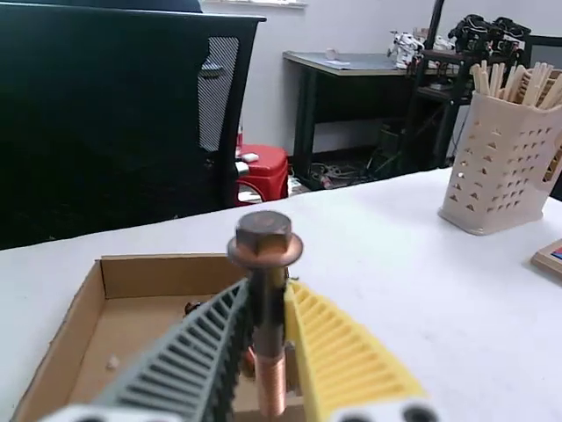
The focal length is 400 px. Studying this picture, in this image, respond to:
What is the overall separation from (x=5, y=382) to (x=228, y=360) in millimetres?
220

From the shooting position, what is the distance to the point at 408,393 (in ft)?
0.262

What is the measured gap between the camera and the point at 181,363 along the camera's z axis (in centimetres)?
9.2

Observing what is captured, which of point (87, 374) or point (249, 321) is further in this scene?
point (87, 374)

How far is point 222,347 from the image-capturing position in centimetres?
9.7

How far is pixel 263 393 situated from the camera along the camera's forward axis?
138 millimetres

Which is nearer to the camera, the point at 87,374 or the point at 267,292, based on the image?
the point at 267,292

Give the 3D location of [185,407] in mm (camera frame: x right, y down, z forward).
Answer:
(-20, 40, 82)

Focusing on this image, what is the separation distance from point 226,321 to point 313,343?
0.081 feet

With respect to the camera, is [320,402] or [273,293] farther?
[273,293]

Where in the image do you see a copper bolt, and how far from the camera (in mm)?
(265, 242), 108 mm

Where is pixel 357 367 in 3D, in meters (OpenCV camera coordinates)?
(0.017, 0.035, 0.089)

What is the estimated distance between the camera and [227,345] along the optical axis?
0.099 meters

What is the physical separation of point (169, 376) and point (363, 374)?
0.141 feet

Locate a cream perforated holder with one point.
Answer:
[505,168]

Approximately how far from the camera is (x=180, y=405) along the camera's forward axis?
83mm

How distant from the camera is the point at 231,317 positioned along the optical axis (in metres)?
0.107

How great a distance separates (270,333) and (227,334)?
0.95 inches

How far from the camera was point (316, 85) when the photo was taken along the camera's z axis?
6.513ft
